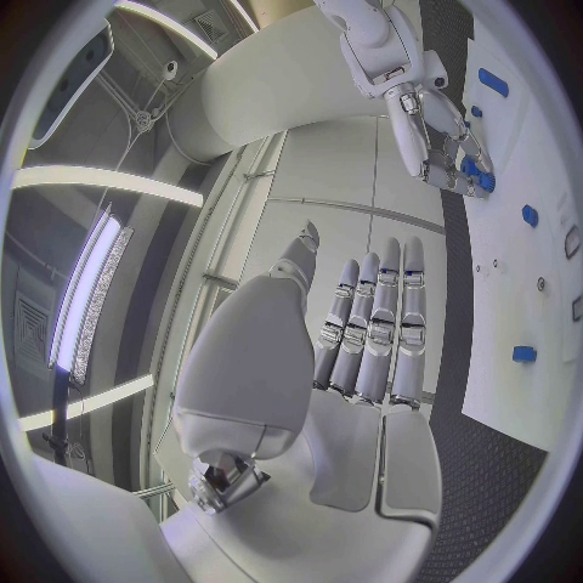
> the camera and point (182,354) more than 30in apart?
yes
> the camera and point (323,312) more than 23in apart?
yes
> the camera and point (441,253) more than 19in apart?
yes
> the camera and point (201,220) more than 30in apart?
yes
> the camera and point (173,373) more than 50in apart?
yes
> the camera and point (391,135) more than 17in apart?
yes
